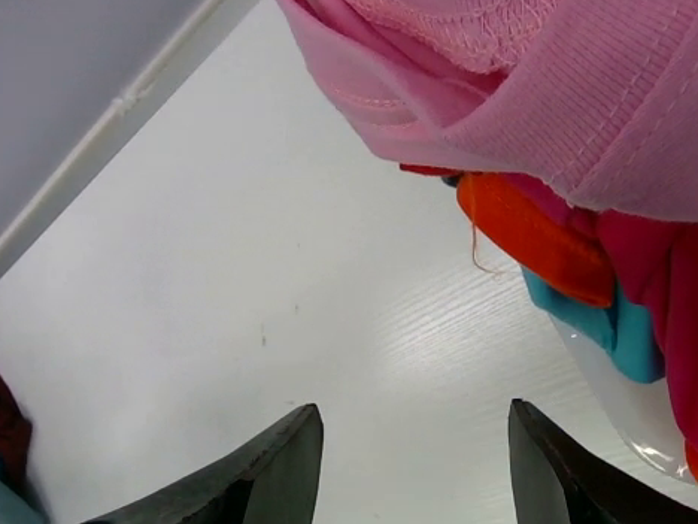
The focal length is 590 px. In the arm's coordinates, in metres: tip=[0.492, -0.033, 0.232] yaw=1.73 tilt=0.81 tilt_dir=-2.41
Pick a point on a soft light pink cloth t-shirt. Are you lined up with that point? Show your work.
Soft light pink cloth t-shirt: at (676, 97)
Spot straight below the gripper: (606, 302)
Error right in the image ≈ 0.062 m
Error up in the image ≈ 0.065 m
Image right, in the arm's axes = (cos(yaw), sin(yaw)) = (cos(1.73), sin(1.73)) = (-0.159, 0.987)
Image up, in the arm's axes = (-sin(yaw), cos(yaw)) = (-0.987, -0.159)
Move = error right · image right + error up · image up = 0.062 · (-0.159, 0.987) + 0.065 · (-0.987, -0.159) = (-0.074, 0.051) m
New position = tip + move = (0.492, -0.033) + (-0.074, 0.051) = (0.418, 0.018) m
Length of the move = √((-0.074)² + 0.051²) = 0.090 m
Lined up (within 0.02 m)? 0.090 ≥ 0.02, so no
